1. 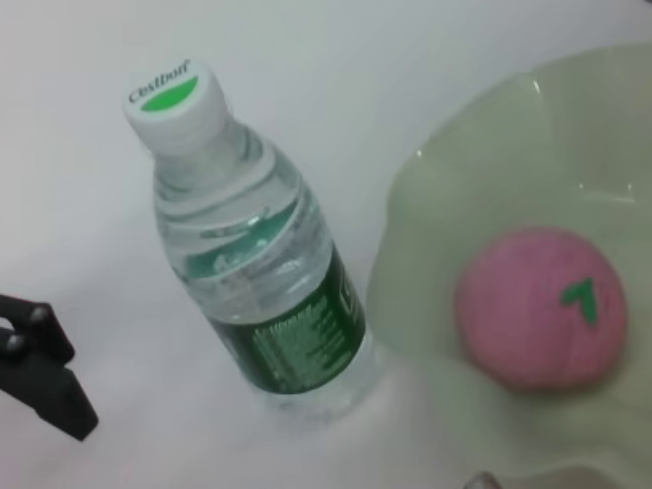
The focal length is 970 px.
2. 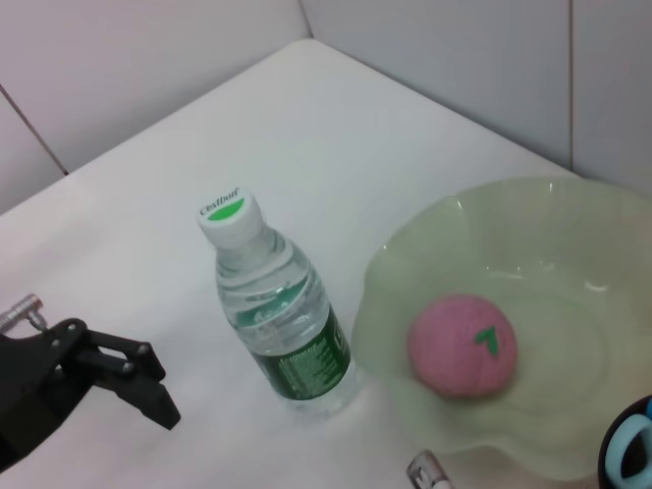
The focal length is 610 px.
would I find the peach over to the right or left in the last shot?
right
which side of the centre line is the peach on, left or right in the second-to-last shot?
right
